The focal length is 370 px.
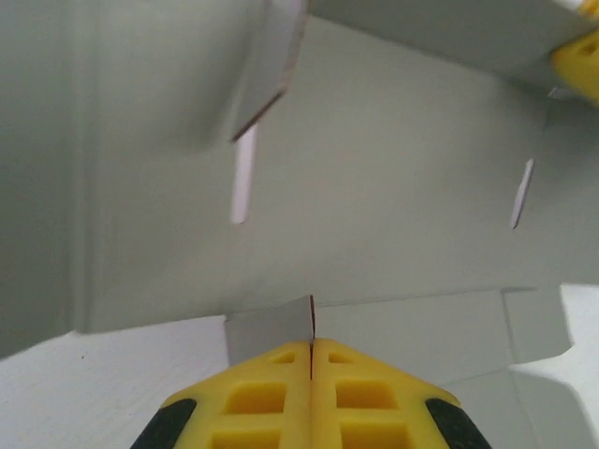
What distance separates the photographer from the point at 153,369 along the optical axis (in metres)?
0.170

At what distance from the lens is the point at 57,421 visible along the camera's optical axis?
15.5 centimetres

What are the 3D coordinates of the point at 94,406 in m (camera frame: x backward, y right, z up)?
(-0.160, -0.089, -0.080)

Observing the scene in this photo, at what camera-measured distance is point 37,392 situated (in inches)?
6.25

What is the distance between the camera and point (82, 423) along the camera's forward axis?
156 millimetres

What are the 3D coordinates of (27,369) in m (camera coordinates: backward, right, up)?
(-0.162, -0.120, -0.064)

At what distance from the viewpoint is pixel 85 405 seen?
0.159m

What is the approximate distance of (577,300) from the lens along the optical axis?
0.221 m

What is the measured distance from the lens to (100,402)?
0.528 feet

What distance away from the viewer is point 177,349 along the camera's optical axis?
0.576ft

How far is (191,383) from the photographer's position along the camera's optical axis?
6.68 inches

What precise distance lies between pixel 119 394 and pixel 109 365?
0.014m

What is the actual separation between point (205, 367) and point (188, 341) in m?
0.015

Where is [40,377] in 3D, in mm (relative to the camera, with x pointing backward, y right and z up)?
(-161, -114, -68)
